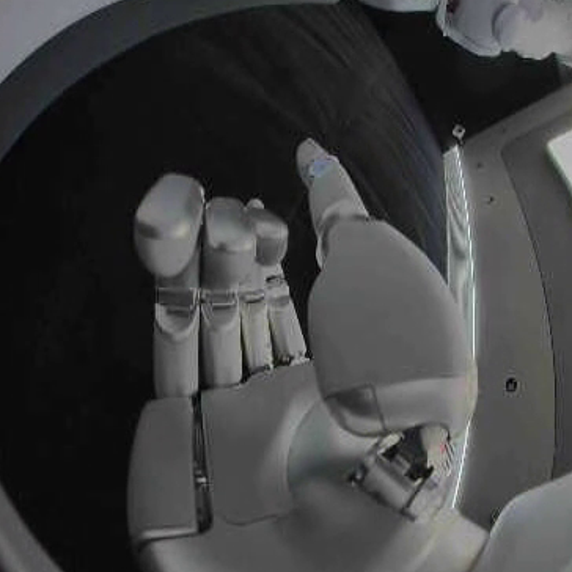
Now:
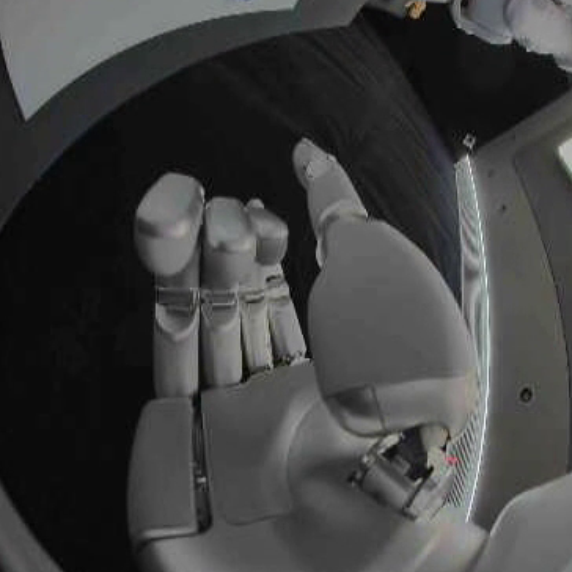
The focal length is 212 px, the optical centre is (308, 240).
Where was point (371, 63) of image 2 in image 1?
[360, 48]
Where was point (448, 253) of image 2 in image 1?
[434, 240]
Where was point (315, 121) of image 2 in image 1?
[300, 103]
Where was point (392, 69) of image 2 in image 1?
[381, 55]
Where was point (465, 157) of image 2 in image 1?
[454, 147]
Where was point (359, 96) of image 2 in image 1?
[346, 79]
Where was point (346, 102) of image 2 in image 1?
[333, 85]
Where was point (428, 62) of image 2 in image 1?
[418, 49]
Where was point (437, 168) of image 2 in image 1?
[425, 156]
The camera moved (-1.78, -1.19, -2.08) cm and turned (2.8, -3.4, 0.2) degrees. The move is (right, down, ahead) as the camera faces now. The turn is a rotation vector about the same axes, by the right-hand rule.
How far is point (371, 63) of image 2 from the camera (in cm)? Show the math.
In image 1: (360, 48)
Lens distortion: too large to triangulate
Estimated depth ≈ 153.8 cm
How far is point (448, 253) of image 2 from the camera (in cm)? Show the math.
In image 1: (434, 240)
Lens distortion: too large to triangulate
Estimated depth ≈ 157.3 cm
